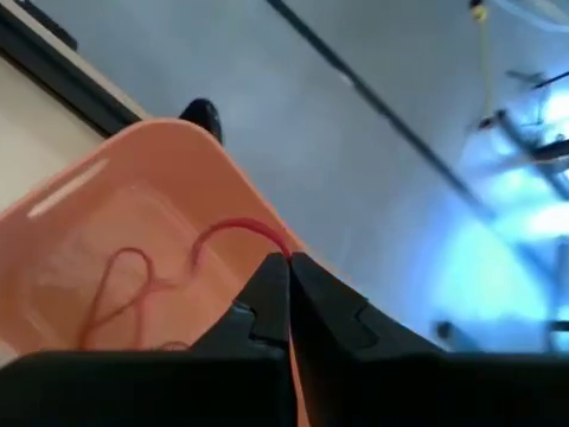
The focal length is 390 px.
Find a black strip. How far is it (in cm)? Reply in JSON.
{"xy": [77, 87], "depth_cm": 25.5}
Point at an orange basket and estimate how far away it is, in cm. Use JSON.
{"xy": [159, 184], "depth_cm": 26.4}
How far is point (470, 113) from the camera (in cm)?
208.8
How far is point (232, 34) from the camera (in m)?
1.42
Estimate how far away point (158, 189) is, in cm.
26.9
